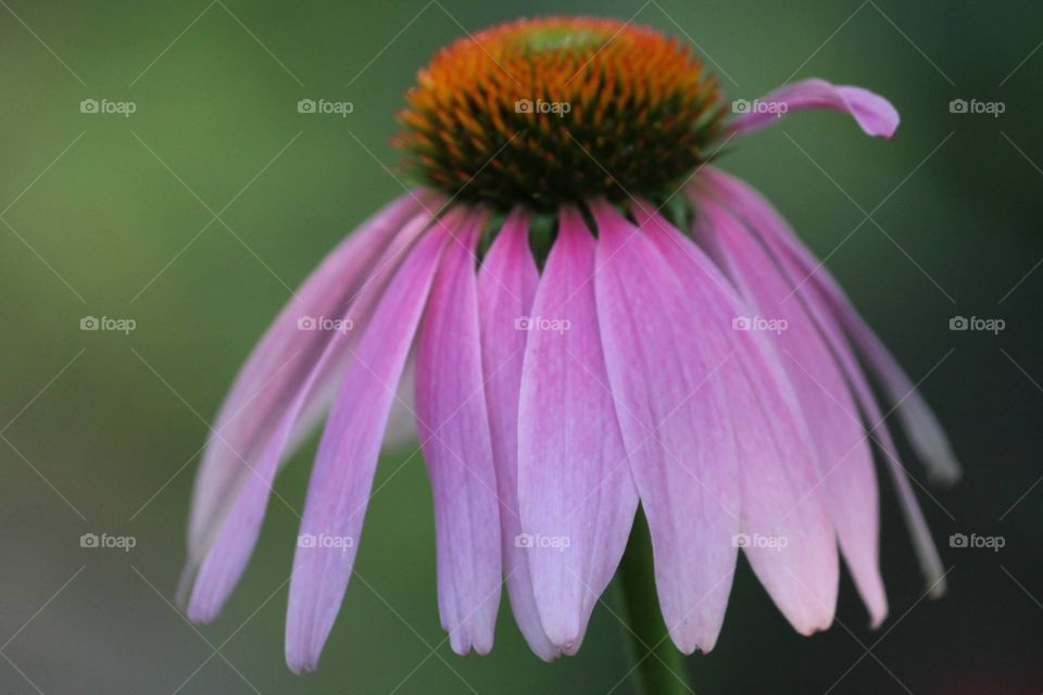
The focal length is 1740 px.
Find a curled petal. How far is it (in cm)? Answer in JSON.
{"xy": [820, 98], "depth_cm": 16.5}
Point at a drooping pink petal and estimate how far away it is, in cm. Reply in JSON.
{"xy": [354, 455], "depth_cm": 16.1}
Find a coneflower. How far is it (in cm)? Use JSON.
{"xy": [577, 359], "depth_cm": 15.8}
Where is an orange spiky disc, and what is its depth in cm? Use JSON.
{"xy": [558, 112], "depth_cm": 18.0}
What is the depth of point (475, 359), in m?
0.162
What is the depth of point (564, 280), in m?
0.165
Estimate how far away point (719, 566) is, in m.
0.151
